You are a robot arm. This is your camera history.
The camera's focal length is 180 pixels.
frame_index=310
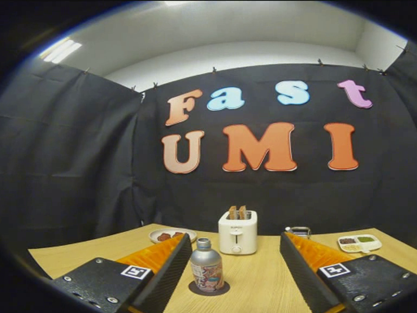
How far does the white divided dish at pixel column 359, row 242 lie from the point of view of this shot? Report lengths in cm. approximately 37.4 centimetres
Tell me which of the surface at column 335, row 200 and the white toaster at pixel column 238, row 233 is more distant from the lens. the surface at column 335, row 200
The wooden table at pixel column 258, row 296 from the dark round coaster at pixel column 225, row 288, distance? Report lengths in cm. approximately 8.6 centimetres
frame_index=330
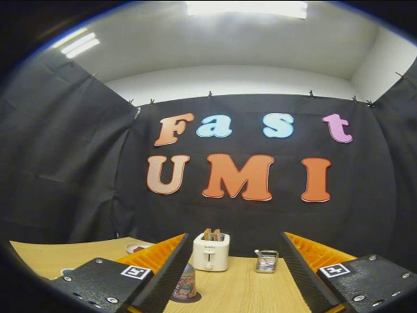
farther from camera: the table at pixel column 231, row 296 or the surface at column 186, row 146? the surface at column 186, row 146
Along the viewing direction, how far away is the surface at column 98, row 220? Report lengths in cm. approximately 87.7 centimetres
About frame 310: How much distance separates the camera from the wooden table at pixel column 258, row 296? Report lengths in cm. approximately 24.5 centimetres
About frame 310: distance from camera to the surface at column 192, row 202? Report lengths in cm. approximately 97.1 centimetres
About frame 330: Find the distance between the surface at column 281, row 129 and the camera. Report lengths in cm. approximately 96.2 centimetres
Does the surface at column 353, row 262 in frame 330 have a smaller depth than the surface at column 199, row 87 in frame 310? yes
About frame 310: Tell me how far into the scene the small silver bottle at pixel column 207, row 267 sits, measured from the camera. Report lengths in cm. approximately 29.1 centimetres
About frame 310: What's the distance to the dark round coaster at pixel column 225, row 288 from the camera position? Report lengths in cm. approximately 29.6 centimetres
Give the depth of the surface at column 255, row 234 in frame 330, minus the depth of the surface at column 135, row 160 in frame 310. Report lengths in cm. -32.7 centimetres
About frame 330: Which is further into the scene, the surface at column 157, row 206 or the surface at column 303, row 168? the surface at column 157, row 206
